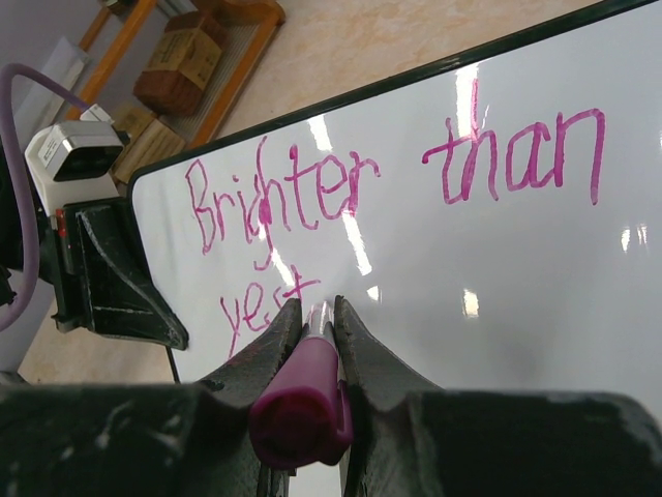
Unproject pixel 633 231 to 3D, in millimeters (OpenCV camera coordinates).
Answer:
(106, -7, 141)

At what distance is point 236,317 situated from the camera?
0.264 m

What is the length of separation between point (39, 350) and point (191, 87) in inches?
18.72

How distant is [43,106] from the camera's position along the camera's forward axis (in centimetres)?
51.5

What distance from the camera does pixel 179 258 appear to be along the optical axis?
0.925ft

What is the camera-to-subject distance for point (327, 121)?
0.198 metres

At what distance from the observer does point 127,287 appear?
29.8 centimetres

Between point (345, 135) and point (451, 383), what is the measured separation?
12.6 cm

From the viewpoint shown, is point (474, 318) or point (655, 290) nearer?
point (655, 290)

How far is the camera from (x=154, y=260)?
297mm

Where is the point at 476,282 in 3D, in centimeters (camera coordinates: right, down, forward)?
(6.2, 1.3, 17.3)

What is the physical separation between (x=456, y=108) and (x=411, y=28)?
14.59 inches

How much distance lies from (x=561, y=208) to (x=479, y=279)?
1.65 inches

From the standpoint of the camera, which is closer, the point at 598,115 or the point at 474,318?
the point at 598,115

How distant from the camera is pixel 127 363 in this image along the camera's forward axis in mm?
507

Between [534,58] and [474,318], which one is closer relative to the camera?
[534,58]

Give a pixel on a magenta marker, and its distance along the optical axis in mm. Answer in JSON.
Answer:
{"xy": [302, 398], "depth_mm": 64}

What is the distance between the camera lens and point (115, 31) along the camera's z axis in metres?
0.563
